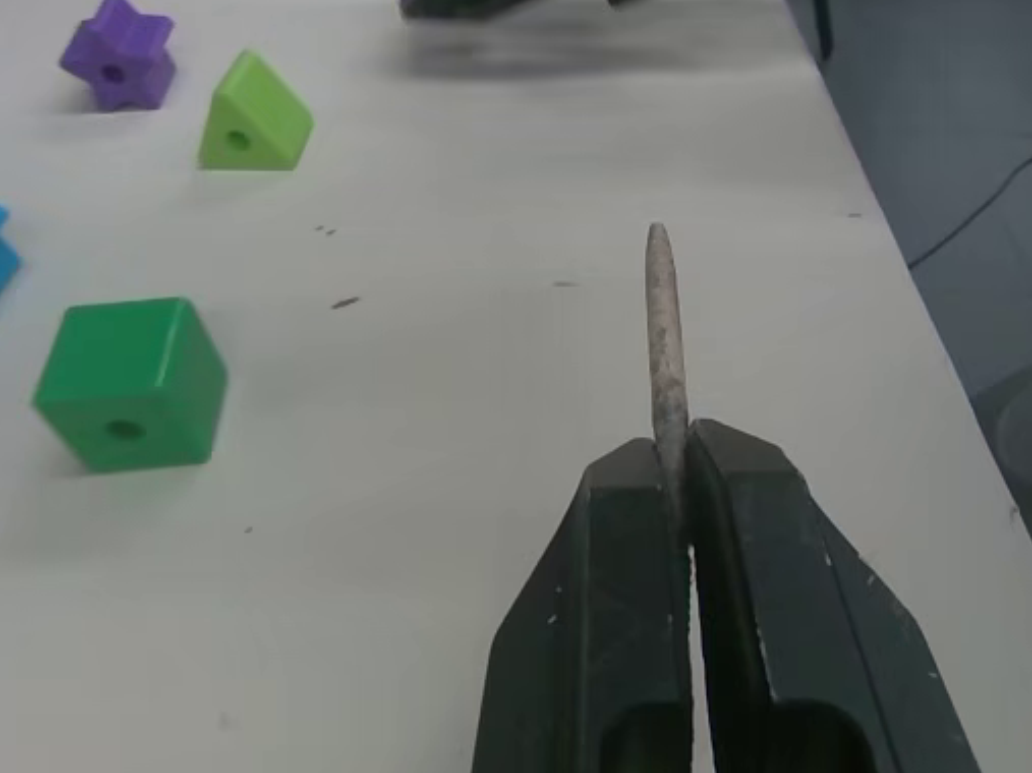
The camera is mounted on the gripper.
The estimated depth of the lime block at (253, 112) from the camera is 25.9 cm.
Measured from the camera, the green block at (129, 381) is 17.4 cm away.
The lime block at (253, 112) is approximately 3.5 cm in width.
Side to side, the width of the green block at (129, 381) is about 4.3 cm.
